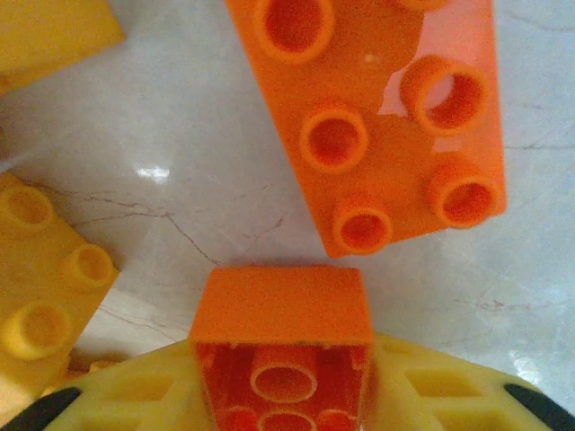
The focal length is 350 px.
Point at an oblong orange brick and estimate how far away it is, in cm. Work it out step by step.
Location: (377, 117)
Edges: (277, 129), (500, 113)
Span in the image = √((500 − 277)² + (129 − 113)²) = 224 px
Actual span ≈ 3.2 cm
Depth = focal length × actual span ÷ span in the image = 350 × 3.2 ÷ 224 = 5.0 cm
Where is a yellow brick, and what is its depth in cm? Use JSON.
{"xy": [46, 305], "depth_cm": 6.0}
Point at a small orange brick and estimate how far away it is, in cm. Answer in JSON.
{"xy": [281, 310], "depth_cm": 6.8}
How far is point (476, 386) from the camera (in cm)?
6.3
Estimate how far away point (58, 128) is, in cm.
6.5
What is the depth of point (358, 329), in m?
0.064
